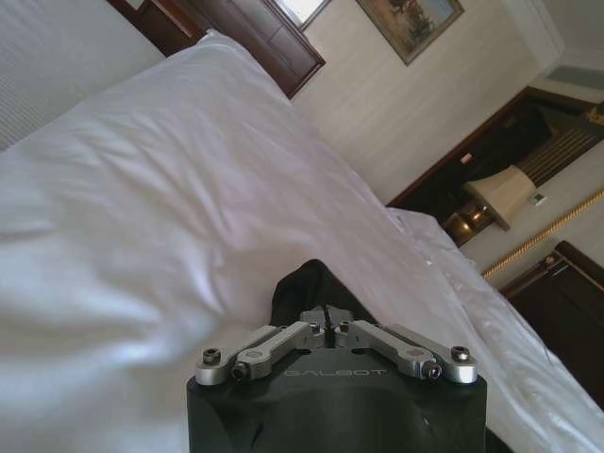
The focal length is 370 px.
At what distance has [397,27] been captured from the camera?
3087 mm

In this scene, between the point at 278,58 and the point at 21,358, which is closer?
the point at 21,358

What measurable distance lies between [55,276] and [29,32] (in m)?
0.72

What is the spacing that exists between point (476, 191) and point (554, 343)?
1.03m

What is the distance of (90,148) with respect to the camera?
11.46 inches

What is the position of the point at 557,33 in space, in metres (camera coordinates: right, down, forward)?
(2.177, -1.728, 3.197)

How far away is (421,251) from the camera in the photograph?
1.52 m

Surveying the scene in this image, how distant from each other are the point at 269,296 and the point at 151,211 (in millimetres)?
122

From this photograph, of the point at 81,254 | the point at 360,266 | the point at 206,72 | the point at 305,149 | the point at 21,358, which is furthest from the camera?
the point at 305,149

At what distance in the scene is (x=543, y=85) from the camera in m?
3.26

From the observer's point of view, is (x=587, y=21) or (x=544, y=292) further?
(x=587, y=21)

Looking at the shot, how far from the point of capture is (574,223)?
228.7cm

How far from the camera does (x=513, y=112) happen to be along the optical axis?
340.0cm

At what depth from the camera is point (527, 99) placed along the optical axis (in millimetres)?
3334

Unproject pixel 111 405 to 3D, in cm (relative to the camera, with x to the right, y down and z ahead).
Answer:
(-8.4, 7.4, 16.0)

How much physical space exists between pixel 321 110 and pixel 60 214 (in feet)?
11.03

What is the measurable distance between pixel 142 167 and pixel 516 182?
8.559 ft

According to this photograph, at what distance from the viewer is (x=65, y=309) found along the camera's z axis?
0.572 feet

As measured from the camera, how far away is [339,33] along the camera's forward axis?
307.4 centimetres

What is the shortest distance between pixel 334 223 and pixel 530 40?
3.64m

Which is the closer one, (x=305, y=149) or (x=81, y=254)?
(x=81, y=254)

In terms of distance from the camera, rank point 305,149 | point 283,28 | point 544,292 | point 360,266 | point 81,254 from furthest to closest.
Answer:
point 283,28 > point 544,292 > point 305,149 > point 360,266 > point 81,254

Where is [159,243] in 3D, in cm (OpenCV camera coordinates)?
(-10.1, 0.7, 25.8)
